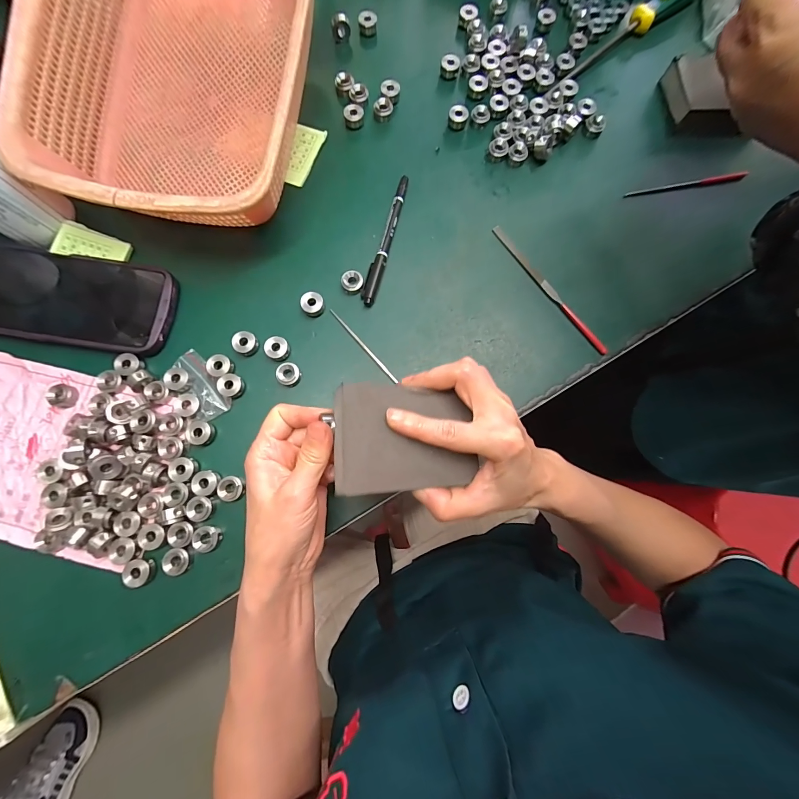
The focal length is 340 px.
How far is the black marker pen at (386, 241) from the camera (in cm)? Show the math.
Opposite edges: (406, 176), (365, 306)
Real span across the line of sight ≈ 12.8 cm
Span in the image = sqrt((406 - 365)^2 + (306 - 176)^2) = 136 px
Distance from the camera = focal length * real span / span in the image = 340 * 12.8 / 136 = 32.0 cm
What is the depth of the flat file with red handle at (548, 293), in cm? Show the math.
Opposite edges: (493, 228), (606, 355)
Real span across the line of sight ≈ 15.7 cm
Span in the image = sqrt((606 - 493)^2 + (355 - 228)^2) = 170 px
Distance from the camera = focal length * real span / span in the image = 340 * 15.7 / 170 = 31.4 cm
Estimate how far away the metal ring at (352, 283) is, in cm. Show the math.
Opposite edges: (352, 269), (352, 294)
Real span across the line of sight ≈ 2.3 cm
Span in the image = 294 - 269 = 25 px
Distance from the camera = focal length * real span / span in the image = 340 * 2.3 / 25 = 31.3 cm
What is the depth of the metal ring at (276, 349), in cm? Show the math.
Opposite edges: (262, 347), (290, 347)
Real span across the line of sight ≈ 2.4 cm
Span in the image = 290 - 262 = 28 px
Distance from the camera = focal length * real span / span in the image = 340 * 2.4 / 28 = 29.1 cm
